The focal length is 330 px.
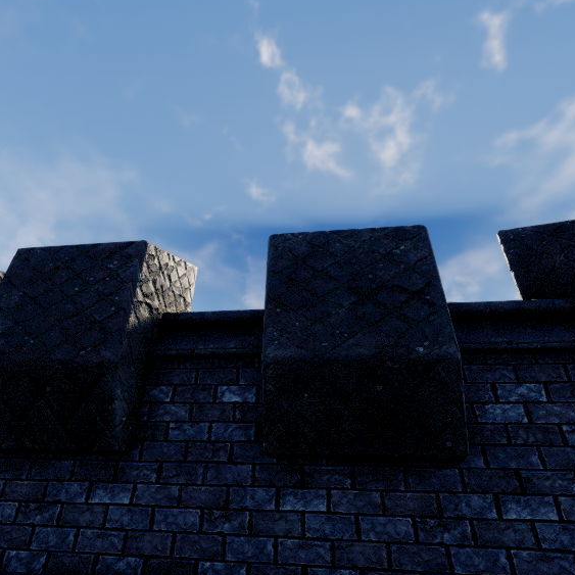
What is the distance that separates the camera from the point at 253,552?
85.3 inches

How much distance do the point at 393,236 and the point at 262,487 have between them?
2.23 m

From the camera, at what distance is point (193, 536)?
224cm

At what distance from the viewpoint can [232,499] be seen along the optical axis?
7.66 ft

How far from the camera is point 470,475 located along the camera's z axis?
2294mm

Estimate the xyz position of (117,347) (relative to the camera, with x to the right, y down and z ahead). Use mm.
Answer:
(-1325, 476, 2493)

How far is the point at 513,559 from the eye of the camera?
205 cm

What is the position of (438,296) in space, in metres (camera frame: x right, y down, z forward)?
(1.12, 0.08, 2.47)

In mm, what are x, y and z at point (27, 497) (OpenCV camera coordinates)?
(-2061, 1669, 2456)

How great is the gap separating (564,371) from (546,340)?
26 cm

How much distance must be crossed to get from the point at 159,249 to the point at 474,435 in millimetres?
3153

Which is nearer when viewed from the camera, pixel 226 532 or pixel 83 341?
pixel 226 532

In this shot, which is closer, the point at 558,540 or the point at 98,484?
the point at 558,540

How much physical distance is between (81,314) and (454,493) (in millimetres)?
3147

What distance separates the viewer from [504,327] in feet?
9.33

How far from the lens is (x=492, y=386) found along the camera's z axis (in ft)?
8.47

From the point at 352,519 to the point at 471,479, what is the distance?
2.87 ft

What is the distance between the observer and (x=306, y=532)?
7.22ft

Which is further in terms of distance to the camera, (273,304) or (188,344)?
(188,344)

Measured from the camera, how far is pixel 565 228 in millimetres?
3185

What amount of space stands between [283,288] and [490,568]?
227cm
